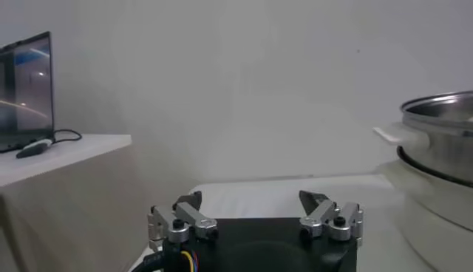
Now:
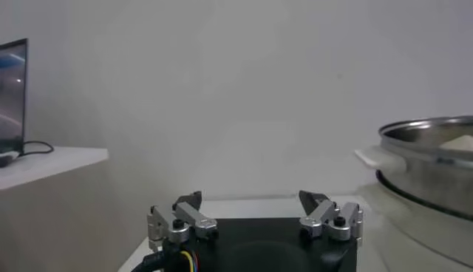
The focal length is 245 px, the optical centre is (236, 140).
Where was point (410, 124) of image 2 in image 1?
[434, 99]
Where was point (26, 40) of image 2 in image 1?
[48, 33]
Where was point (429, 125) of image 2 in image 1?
[454, 99]
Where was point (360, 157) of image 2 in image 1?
[380, 134]
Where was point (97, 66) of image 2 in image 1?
[115, 55]
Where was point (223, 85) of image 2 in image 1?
[239, 67]
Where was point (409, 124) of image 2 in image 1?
[434, 99]
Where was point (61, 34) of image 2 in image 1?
[79, 25]
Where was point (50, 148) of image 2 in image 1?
[78, 136]
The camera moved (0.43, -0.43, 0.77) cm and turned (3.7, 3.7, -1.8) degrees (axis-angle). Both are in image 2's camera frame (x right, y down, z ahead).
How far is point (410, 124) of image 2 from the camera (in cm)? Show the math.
In image 1: (434, 99)
Lens distortion: small
Corrected for the turn = (434, 99) rotated by (-3.7, -3.7, 1.8) degrees = (409, 122)
Parallax in y = 122 - 124 = -2 px, too small to triangulate
Estimated depth: about 41.8 cm
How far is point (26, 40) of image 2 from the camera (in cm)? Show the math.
In image 1: (48, 33)
Lens distortion: small
Corrected for the turn = (48, 33) rotated by (-3.7, -3.7, 1.8) degrees = (31, 40)
Parallax in x = 31 - 26 = 5 px, too small to triangulate
Estimated depth: about 56.3 cm
